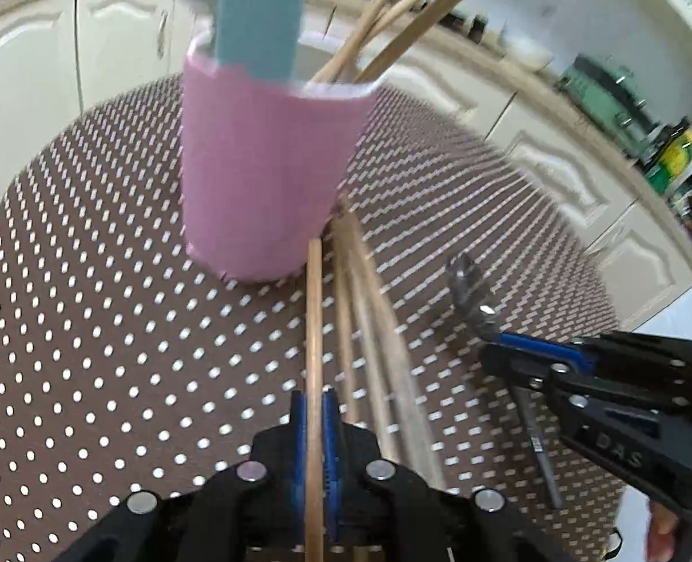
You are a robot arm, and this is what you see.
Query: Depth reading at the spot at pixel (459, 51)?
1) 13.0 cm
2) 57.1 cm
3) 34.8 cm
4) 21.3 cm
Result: 2
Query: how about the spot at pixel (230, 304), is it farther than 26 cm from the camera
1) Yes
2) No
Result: 2
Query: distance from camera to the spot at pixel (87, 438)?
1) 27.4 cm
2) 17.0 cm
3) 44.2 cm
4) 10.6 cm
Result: 4
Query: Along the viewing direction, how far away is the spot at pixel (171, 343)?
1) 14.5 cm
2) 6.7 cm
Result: 1
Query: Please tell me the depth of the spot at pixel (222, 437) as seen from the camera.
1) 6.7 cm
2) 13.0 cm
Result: 2
